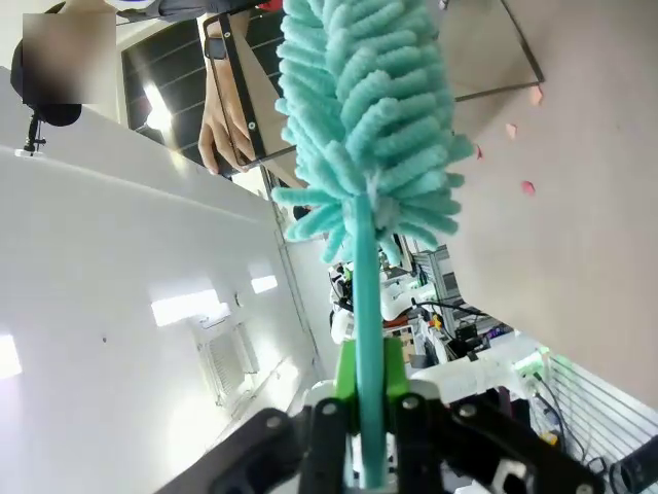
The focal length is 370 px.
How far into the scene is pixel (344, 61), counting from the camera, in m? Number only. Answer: 0.14
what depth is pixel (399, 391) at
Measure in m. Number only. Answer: 0.11
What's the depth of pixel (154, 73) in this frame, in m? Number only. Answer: 5.54
